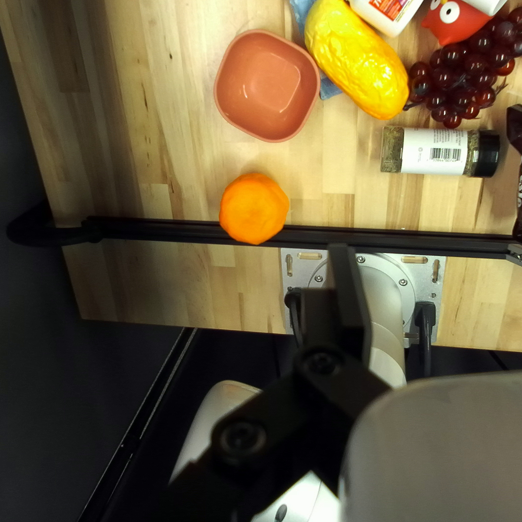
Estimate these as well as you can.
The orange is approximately 0.07 m in width.
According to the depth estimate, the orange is 0.52 m from the camera.
